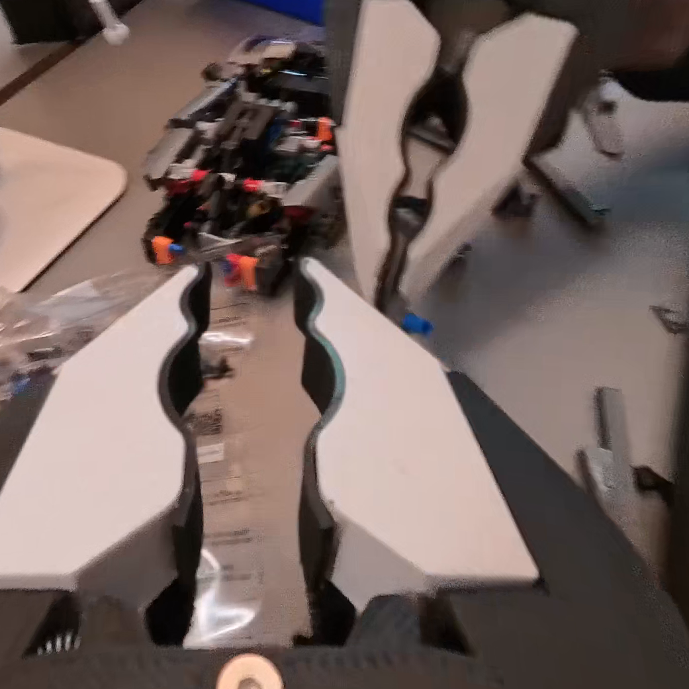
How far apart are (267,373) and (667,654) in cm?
21.2

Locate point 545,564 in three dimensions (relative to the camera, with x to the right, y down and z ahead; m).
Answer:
(0.023, 0.026, 0.070)

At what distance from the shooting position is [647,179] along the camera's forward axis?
1.141ft

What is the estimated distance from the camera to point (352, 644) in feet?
0.192

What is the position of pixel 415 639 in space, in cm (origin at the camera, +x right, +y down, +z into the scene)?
(0.7, 3.1, 6.0)

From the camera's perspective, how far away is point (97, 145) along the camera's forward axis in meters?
0.365

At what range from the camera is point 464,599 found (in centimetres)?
6.5

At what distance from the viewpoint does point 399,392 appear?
93mm

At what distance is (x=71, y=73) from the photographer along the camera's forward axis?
424 millimetres

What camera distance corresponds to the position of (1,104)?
1.309ft

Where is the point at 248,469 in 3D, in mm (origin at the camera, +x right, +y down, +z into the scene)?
(-45, 54, 233)

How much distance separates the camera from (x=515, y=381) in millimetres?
265

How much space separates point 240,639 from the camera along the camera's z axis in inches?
7.72
